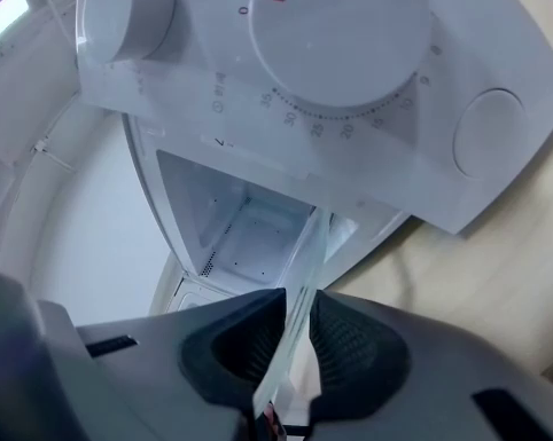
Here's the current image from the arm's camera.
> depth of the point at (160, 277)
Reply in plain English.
Looks like 101.3 centimetres.
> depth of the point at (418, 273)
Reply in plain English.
Looks like 9.6 centimetres.
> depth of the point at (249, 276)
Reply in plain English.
Looks like 36.4 centimetres.
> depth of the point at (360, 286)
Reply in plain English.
Looks like 16.6 centimetres.
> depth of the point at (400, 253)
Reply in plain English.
Looks like 12.1 centimetres.
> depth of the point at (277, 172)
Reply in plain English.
Looks like 10.7 centimetres.
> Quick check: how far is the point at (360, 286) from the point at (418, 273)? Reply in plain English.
It comes to 7.8 centimetres.
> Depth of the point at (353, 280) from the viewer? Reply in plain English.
I'd estimate 18.4 centimetres.
